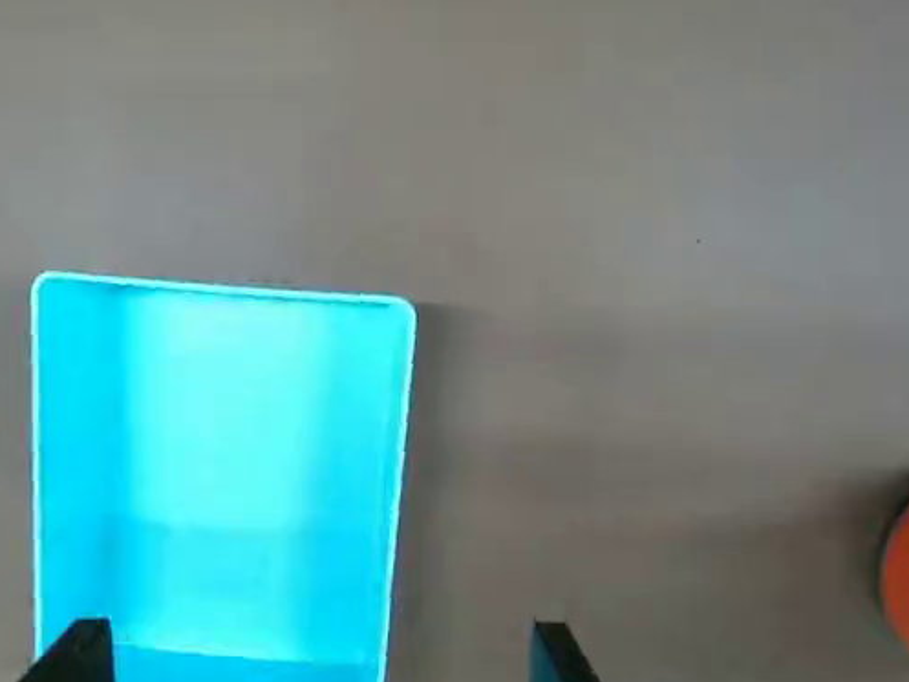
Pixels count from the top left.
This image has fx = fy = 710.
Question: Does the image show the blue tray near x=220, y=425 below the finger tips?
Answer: no

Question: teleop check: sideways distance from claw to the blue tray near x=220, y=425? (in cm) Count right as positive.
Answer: -11.1

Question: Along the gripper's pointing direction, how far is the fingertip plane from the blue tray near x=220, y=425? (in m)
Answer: 0.403

